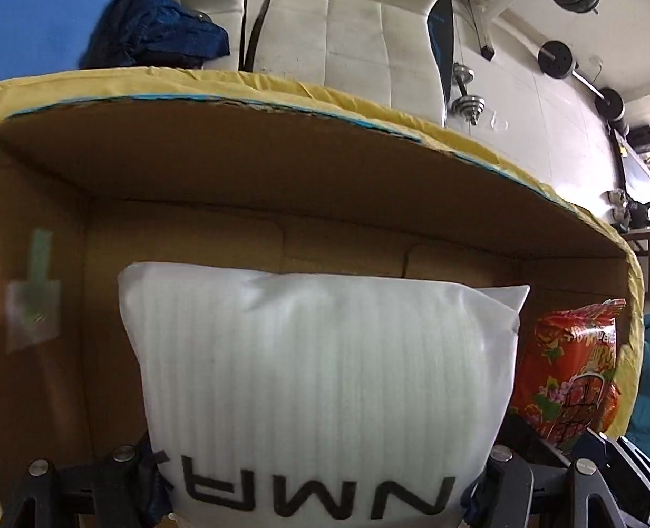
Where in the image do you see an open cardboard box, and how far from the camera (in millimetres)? (181, 191), 150 mm
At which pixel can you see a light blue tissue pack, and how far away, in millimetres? No light blue tissue pack in view, so I can't say.
